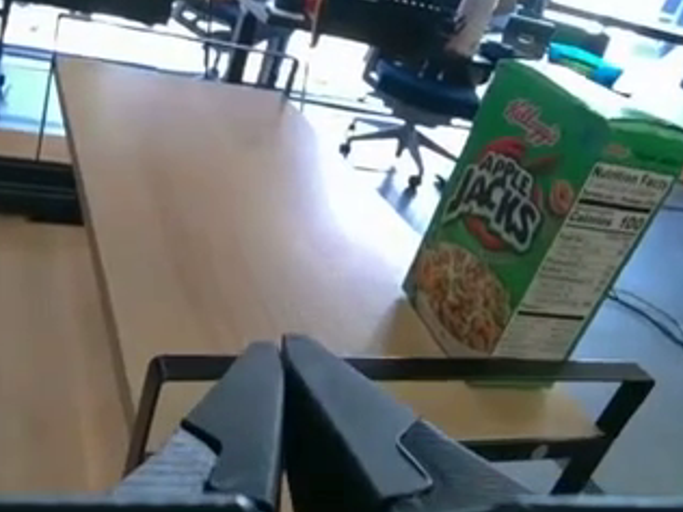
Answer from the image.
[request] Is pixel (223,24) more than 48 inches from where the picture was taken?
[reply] yes
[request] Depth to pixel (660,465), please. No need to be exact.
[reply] ~85 inches
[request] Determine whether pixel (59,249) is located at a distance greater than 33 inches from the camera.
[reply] no
